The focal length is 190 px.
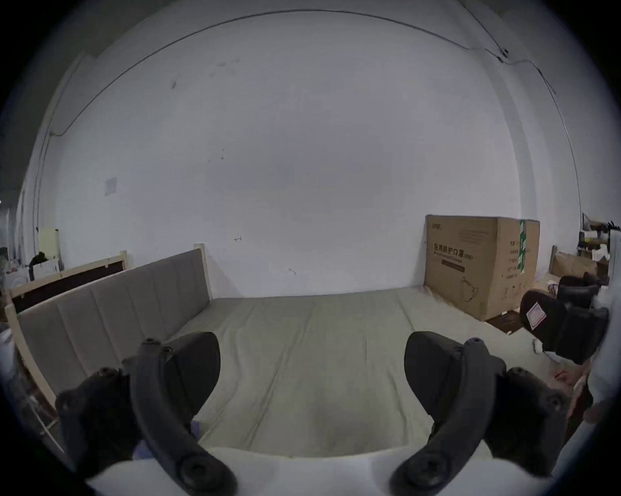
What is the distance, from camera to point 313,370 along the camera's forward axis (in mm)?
525

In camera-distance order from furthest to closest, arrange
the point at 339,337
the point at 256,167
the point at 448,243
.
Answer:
the point at 256,167 → the point at 448,243 → the point at 339,337

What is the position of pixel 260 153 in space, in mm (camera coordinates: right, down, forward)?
(-315, -594, 1063)

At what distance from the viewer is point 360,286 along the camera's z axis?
1188mm

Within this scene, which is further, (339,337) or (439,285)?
(439,285)

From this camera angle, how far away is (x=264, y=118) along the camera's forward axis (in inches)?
40.47

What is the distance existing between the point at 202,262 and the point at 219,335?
22.22 inches

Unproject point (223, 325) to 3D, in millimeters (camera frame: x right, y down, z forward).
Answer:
(-422, 379, 809)

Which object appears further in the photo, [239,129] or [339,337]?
[239,129]

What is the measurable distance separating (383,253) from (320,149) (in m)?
0.763

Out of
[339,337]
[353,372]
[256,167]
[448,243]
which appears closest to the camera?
[353,372]

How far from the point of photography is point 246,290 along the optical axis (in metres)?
1.183

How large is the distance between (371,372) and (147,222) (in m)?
1.680

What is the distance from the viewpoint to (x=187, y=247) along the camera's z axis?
113.6 centimetres

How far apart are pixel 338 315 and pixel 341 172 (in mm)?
824

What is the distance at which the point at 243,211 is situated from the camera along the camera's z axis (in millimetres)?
1113

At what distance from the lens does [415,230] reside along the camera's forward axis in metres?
1.144

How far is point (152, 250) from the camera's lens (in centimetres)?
113.1

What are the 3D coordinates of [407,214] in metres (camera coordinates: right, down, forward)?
(0.639, -0.219, 1.129)

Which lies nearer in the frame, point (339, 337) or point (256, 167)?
point (339, 337)

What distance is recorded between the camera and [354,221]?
44.56 inches

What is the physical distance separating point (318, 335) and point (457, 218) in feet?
3.066

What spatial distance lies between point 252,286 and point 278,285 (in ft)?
0.568
